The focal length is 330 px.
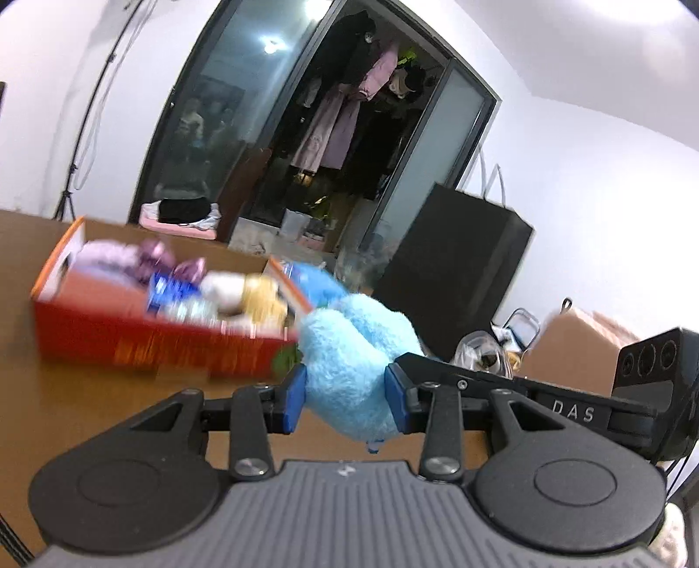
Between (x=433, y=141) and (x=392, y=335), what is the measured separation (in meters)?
2.598

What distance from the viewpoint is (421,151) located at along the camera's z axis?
234.6 cm

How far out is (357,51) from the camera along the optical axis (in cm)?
208.6

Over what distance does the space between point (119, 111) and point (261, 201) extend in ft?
7.528

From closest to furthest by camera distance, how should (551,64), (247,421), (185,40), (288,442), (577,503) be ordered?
(577,503) < (247,421) < (288,442) < (185,40) < (551,64)

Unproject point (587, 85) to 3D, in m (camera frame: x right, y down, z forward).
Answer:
(1.983, -1.717, 1.736)

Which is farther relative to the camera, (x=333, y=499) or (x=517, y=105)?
(x=517, y=105)

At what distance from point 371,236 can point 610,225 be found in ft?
6.399

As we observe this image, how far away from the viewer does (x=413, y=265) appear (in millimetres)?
685

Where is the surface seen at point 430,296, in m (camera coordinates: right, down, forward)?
(0.160, 0.008, 0.630)

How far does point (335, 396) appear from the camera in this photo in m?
0.140

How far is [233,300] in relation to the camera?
43.1 cm

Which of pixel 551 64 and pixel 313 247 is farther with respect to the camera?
pixel 313 247

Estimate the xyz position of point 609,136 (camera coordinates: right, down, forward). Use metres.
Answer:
(2.205, -1.318, 1.854)

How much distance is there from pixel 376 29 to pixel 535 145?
1725 mm

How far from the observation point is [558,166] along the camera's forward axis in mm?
2218

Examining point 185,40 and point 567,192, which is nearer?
point 185,40

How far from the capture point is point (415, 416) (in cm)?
9.9

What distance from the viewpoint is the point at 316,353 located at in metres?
0.149

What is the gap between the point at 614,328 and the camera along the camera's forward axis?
395mm

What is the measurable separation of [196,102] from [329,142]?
5.513ft

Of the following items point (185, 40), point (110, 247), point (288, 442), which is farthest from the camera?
point (185, 40)

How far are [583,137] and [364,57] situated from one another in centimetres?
198.5
